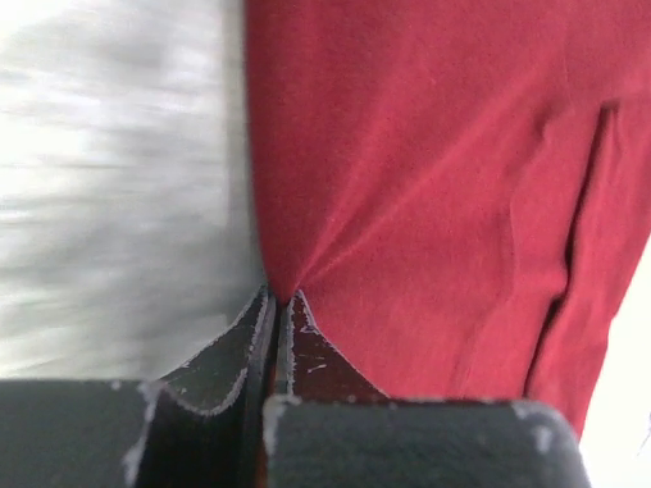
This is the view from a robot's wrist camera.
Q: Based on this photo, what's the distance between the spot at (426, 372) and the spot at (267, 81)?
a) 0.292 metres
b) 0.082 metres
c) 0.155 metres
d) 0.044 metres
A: c
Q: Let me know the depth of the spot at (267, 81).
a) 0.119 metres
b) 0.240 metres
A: a
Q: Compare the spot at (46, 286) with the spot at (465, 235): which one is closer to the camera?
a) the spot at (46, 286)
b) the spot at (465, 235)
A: a
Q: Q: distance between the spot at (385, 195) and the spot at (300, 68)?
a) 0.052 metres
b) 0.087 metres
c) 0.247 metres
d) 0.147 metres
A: a
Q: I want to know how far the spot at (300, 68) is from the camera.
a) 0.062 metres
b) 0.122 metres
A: b
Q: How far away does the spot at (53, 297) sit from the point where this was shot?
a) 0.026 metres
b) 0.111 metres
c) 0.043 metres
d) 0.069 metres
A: b
